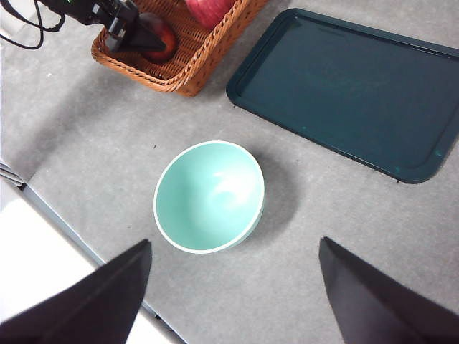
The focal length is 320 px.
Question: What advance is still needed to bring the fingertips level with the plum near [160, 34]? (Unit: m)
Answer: roughly 0.387 meters

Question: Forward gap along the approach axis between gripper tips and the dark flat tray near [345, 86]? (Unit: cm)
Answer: roughly 28.9 centimeters

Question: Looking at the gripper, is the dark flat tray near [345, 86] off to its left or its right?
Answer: right

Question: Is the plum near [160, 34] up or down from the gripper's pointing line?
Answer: up

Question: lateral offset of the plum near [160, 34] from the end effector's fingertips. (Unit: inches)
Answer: left: 4.1 inches

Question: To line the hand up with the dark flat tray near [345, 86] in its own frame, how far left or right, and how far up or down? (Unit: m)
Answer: right: 0.130 meters and up: 0.027 meters

